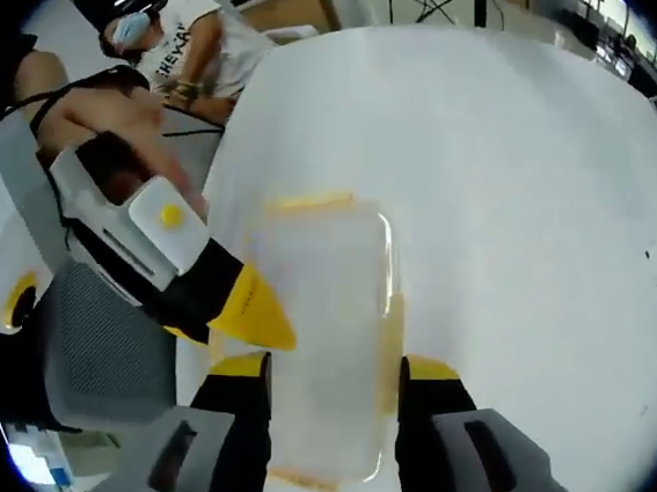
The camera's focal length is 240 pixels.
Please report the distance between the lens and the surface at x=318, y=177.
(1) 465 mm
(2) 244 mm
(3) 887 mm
(2)

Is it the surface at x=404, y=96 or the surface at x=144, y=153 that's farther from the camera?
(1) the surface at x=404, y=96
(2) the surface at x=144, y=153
(1)

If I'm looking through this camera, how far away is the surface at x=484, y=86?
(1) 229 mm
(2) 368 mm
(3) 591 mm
(1)

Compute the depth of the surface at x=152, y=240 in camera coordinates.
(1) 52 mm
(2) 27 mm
(1)

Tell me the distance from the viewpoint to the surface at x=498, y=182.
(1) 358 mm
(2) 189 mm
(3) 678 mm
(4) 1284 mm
(2)

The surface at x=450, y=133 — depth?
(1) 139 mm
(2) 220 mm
(2)

